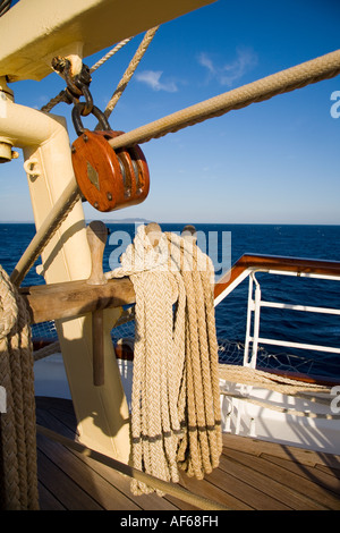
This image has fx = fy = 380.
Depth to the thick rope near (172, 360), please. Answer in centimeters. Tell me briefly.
About 137.5 centimetres.

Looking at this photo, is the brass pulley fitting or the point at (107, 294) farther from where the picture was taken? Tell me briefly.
My answer is the point at (107, 294).

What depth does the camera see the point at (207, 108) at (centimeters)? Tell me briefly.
Maybe 73.9 centimetres.

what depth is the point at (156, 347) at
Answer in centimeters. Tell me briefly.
It's 132.3 centimetres away.

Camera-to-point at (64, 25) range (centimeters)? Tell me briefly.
The depth is 104.0 centimetres.

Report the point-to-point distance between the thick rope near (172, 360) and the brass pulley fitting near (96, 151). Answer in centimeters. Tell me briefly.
Best guess: 79.2 centimetres.

